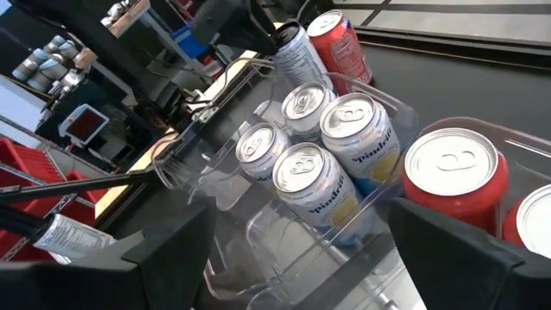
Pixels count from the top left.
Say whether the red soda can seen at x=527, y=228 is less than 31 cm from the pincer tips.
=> Yes
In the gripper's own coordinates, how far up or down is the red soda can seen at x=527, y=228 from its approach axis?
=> Down by 3.0 cm
